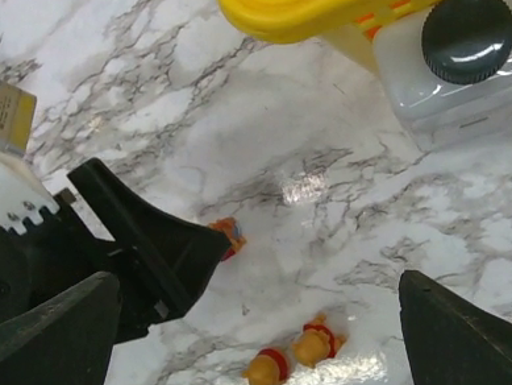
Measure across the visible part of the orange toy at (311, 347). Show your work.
Real size ≈ 3.1 cm
Opposite edges: (298, 359), (330, 331)
Size in pixels = sqrt((330 - 298)^2 + (359 - 331)^2) = 43 px
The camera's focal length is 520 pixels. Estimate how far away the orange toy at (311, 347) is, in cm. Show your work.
Distance from the camera = focal length * real size / size in pixels = 520 * 3.1 / 43 = 37.5 cm
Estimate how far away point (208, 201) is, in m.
0.434
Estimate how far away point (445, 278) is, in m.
0.377
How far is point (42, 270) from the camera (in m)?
0.258
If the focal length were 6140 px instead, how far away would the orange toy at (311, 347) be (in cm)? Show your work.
Distance from the camera = focal length * real size / size in pixels = 6140 * 3.1 / 43 = 442.7 cm
